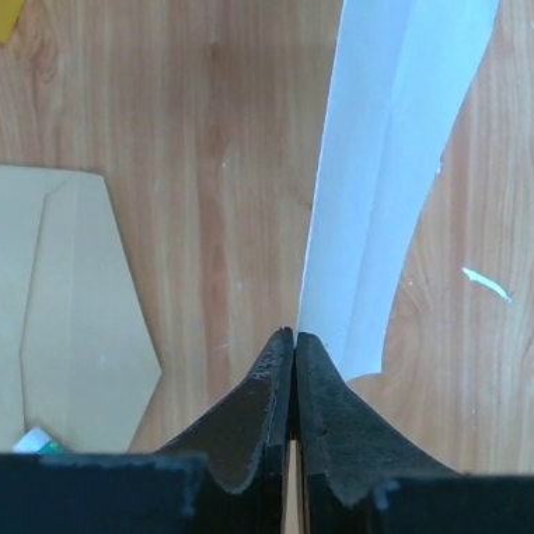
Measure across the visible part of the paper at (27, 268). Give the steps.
Real size: about 15.7 cm
Edges: (23, 432), (31, 168)
Size in pixels = sqrt((31 - 23)^2 + (432 - 168)^2) = 264 px
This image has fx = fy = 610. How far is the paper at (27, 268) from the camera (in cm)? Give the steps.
Distance = focal length * real size / size in pixels = 610 * 15.7 / 264 = 36.3 cm
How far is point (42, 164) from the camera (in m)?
0.350
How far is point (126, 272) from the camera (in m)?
0.349
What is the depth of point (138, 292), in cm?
35.3
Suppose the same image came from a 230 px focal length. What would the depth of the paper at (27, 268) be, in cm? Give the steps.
Distance = focal length * real size / size in pixels = 230 * 15.7 / 264 = 13.7 cm
